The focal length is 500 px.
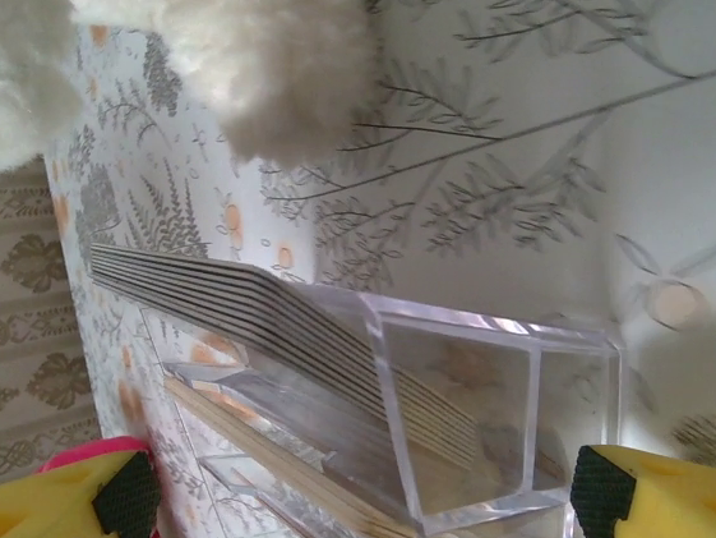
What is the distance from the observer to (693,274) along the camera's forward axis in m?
0.087

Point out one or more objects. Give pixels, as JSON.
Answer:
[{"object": "credit cards", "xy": [229, 300]}]

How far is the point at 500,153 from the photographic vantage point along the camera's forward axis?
0.113 meters

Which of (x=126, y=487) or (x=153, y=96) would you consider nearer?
(x=126, y=487)

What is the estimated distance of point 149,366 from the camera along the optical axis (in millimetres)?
356

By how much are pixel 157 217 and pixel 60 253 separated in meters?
0.386

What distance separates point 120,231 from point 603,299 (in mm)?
337

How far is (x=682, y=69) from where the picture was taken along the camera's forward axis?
8.4cm

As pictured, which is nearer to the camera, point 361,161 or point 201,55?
point 201,55

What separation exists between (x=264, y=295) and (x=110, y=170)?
31.5 centimetres

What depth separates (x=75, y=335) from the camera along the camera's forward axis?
0.600 meters

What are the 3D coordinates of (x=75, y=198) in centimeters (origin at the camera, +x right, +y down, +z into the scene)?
(-25.3, -6.3, 44.6)

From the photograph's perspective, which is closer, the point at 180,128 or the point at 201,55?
the point at 201,55

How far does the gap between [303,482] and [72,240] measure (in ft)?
1.524

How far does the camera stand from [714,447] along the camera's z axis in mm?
89

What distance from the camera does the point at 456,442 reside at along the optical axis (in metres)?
0.120

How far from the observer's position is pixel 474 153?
11.8 centimetres

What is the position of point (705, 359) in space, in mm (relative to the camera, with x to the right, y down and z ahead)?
(62, 16, 88)
